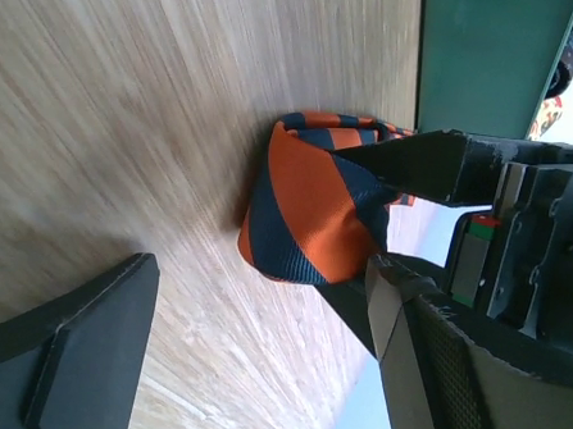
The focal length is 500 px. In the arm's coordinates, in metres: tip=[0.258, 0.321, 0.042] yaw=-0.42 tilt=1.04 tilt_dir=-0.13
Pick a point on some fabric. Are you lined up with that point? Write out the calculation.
Fabric: pixel (317, 219)
Where the gripper would land, going straight down: (181, 227)
Gap right in the image ~ 0.026 m
Gap up in the image ~ 0.002 m
Image right, in the arm's axes = (cos(yaw), sin(yaw)) = (cos(-0.42), sin(-0.42)) = (0.913, -0.408)
Image up, in the arm's axes = (-sin(yaw), cos(yaw)) = (0.408, 0.913)
Move = gap right * image right + gap up * image up = 0.026 * (0.913, -0.408) + 0.002 * (0.408, 0.913) = (0.025, -0.009) m
Goal = tip + move = (0.258, 0.321) + (0.025, -0.009) = (0.283, 0.312) m
Distance to move = sqrt(0.025**2 + (-0.009)**2) = 0.027 m
Lined up (within 0.02 m)? 0.027 >= 0.02, so no
